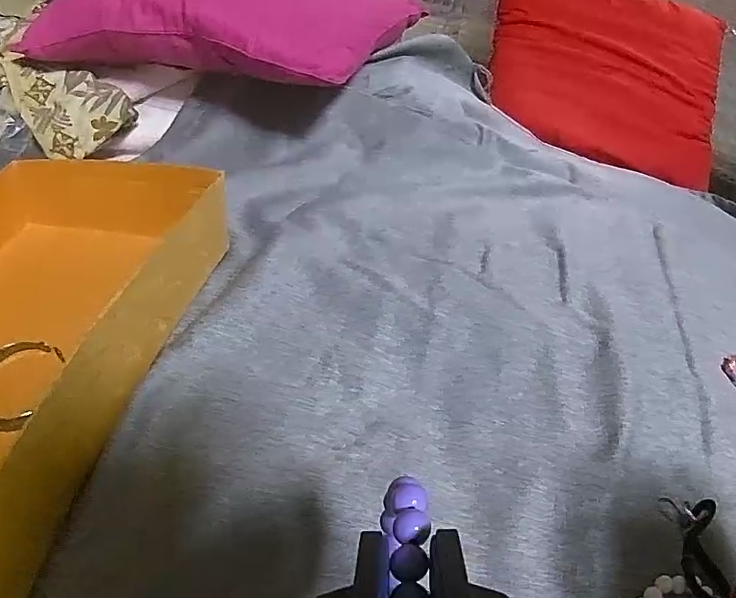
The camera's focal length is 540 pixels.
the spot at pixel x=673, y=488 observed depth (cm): 26
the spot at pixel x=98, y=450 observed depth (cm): 23
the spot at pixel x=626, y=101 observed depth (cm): 75
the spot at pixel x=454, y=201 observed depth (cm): 48
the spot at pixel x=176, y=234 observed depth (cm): 29
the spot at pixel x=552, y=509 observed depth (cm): 25
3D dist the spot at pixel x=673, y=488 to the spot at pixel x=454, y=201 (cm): 31
